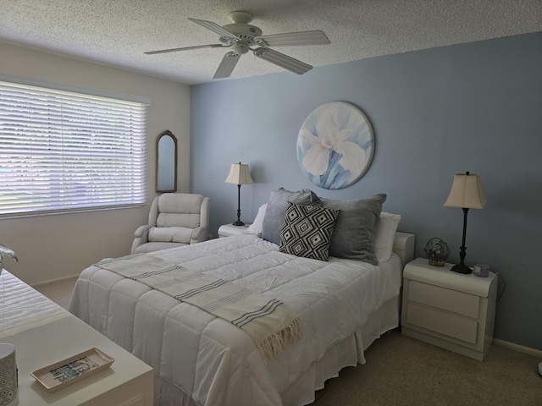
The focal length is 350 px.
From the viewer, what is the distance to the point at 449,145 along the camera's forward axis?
294cm

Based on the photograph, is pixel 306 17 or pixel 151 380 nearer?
pixel 151 380

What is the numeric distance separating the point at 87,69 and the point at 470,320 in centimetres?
438

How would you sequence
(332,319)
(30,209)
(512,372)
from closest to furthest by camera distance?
(332,319)
(512,372)
(30,209)

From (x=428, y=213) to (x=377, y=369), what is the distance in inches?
55.6

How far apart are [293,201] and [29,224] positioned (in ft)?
8.92

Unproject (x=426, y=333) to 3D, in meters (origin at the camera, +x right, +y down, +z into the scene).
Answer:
(1.26, 1.06, 2.80)

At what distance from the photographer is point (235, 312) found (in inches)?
68.1

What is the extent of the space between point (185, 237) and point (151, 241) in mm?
415

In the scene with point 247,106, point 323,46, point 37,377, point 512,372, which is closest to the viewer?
point 37,377

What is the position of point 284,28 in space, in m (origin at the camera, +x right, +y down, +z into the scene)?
(0.11, -1.32, 2.61)

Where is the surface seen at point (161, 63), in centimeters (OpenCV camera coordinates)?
(-119, -152, 377)

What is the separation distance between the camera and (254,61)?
11.6 feet

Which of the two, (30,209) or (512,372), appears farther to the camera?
(30,209)

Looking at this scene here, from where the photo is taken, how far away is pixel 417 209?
10.3 ft

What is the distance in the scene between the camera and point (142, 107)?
4.42m

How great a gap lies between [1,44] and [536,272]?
16.3ft

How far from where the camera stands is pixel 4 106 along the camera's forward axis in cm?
332

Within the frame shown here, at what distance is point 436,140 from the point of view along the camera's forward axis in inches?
118

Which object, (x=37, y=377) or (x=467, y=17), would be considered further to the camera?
(x=467, y=17)

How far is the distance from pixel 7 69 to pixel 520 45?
4.41 meters

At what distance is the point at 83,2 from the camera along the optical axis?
2270 millimetres

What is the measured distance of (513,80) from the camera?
2.63m
